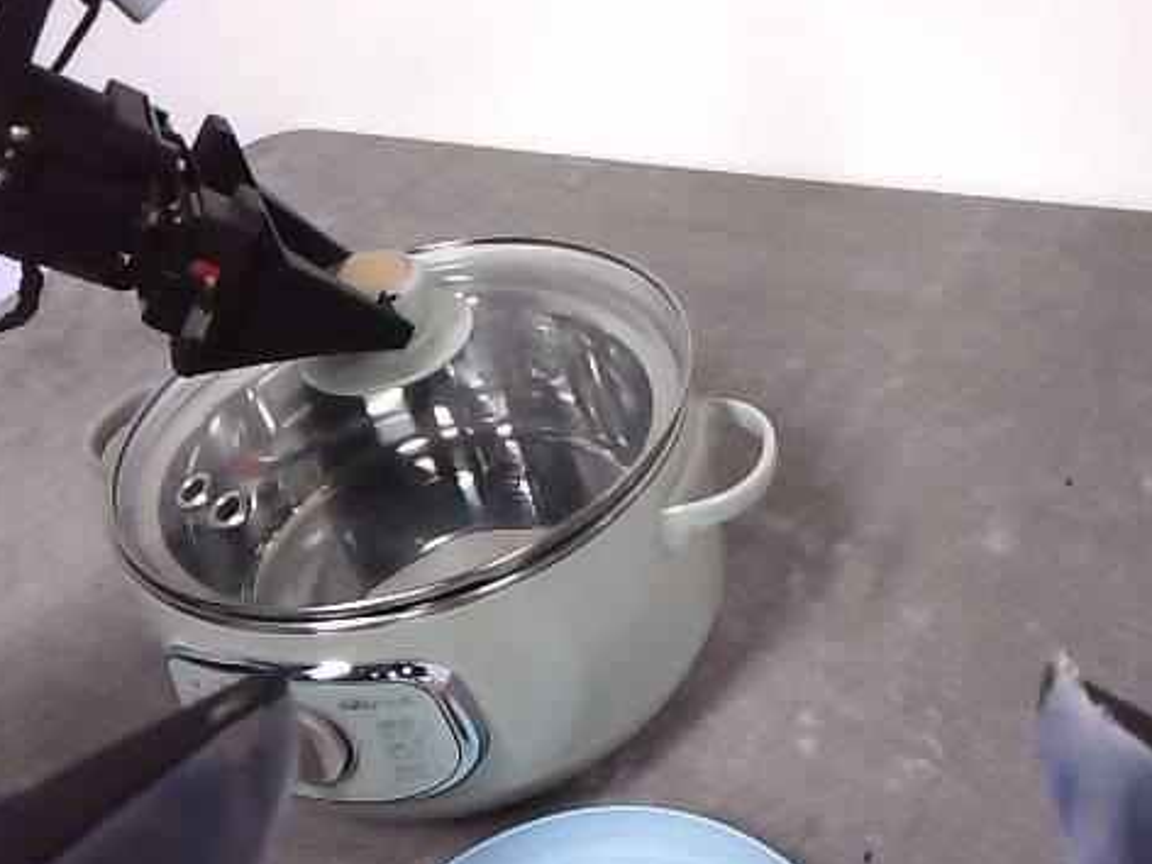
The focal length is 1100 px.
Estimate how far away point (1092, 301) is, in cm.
67.6
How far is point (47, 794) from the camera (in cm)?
9.4
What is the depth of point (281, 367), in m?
0.467
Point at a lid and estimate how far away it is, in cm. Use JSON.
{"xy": [342, 484], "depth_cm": 51.4}
